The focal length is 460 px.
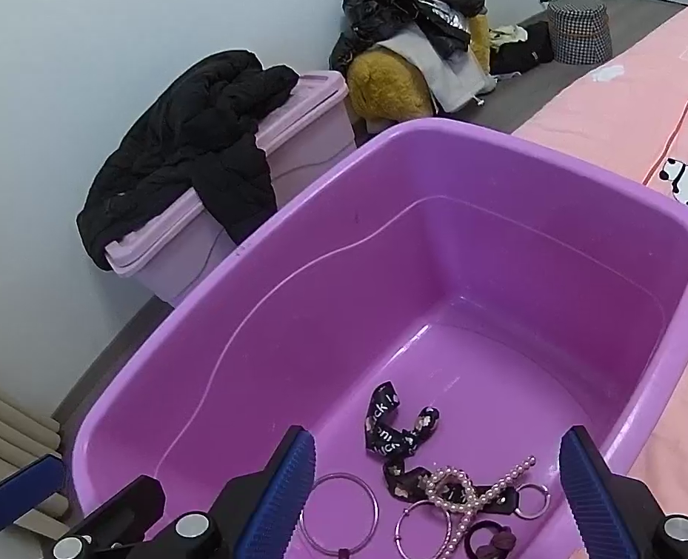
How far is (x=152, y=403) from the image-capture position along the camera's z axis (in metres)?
0.28

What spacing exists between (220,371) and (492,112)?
4.950ft

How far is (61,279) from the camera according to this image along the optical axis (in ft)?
4.25

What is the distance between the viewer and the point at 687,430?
0.27m

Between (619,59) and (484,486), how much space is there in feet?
2.53

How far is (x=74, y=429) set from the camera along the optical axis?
4.531 ft

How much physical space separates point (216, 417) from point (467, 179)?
0.26 m

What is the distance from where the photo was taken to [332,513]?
1.149 ft

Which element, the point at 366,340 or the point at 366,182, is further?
the point at 366,340

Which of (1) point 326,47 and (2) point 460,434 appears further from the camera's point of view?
(1) point 326,47

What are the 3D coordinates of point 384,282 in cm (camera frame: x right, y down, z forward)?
(3.5, 0.3, 38.7)

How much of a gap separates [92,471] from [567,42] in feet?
6.52

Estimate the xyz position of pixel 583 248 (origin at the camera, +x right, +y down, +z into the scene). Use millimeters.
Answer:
(158, -24, 275)

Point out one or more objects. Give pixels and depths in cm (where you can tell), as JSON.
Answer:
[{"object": "pearl clip", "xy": [464, 496], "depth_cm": 29.4}, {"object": "dark hair tie", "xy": [488, 542]}]

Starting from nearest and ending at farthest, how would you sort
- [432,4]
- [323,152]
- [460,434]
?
1. [460,434]
2. [323,152]
3. [432,4]

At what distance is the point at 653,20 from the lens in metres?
1.71

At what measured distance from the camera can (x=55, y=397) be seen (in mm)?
1411

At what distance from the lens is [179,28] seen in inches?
46.69
